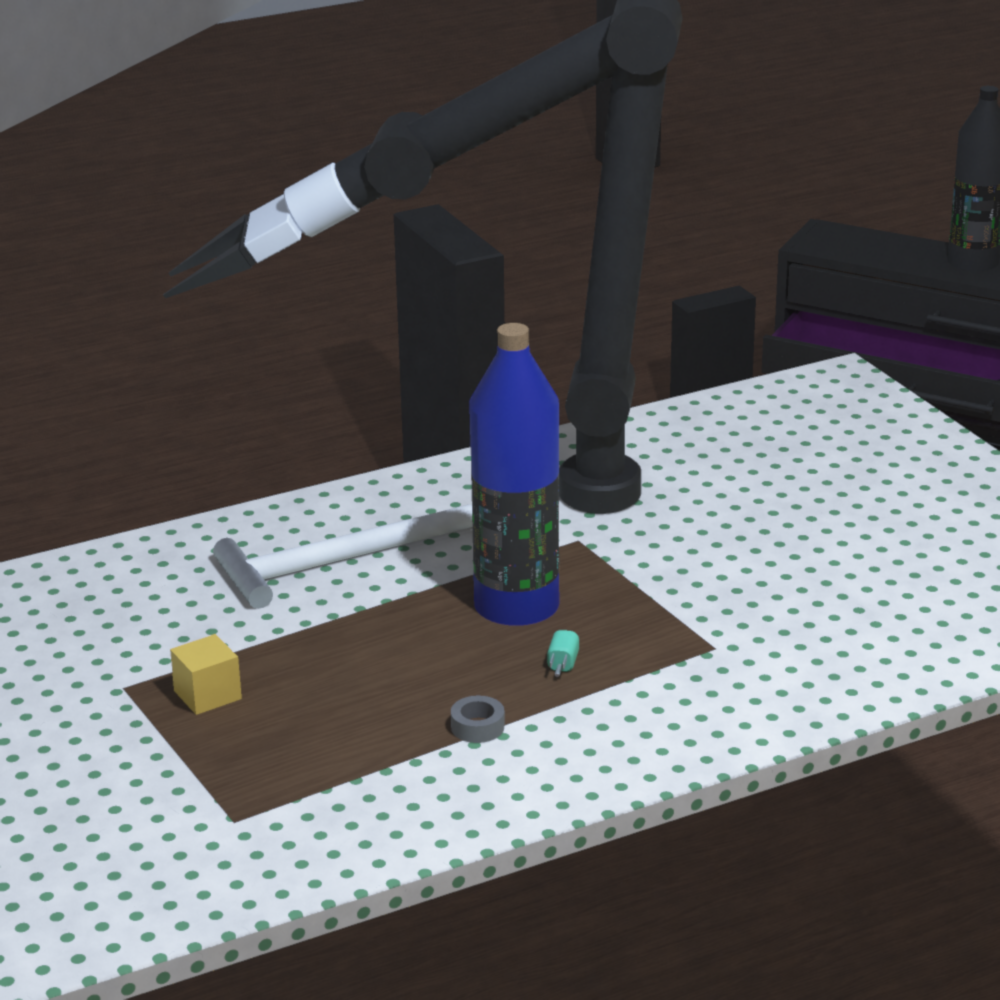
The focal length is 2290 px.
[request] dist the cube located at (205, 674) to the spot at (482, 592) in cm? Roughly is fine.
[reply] Roughly 31cm.
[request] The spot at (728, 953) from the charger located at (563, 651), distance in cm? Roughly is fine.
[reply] Approximately 102cm.
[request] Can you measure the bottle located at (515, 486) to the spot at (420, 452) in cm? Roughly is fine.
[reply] They're about 176cm apart.
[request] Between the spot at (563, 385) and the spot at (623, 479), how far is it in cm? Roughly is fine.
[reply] I'd say 211cm.
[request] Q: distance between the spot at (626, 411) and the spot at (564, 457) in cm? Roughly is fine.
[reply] 19cm
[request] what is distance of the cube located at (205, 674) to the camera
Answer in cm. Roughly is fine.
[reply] Close to 218cm.
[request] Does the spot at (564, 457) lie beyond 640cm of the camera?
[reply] no
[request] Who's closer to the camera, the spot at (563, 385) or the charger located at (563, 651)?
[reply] It looks like the charger located at (563, 651) is nearer.
